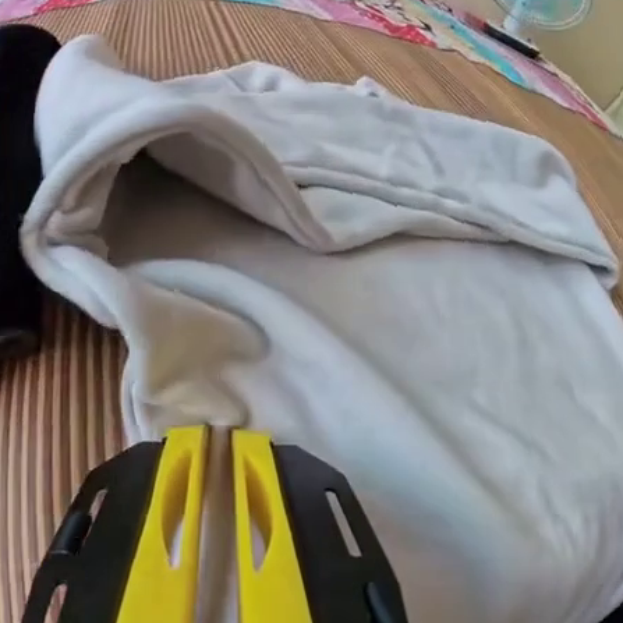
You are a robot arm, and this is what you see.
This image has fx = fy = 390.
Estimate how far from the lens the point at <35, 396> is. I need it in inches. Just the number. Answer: 6.1
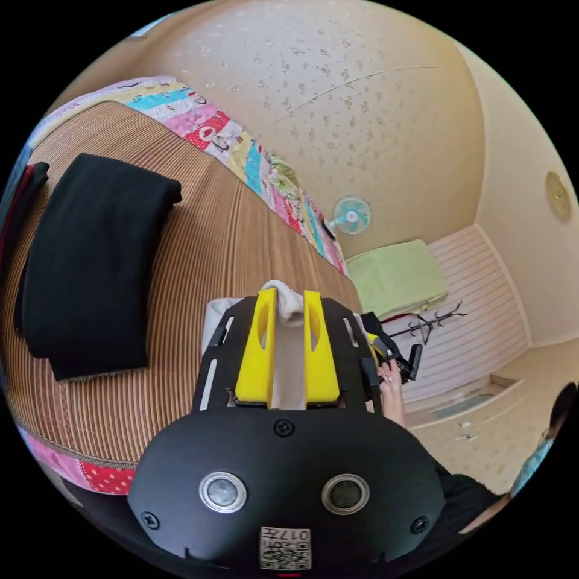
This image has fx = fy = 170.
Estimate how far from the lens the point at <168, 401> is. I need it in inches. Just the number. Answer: 7.6
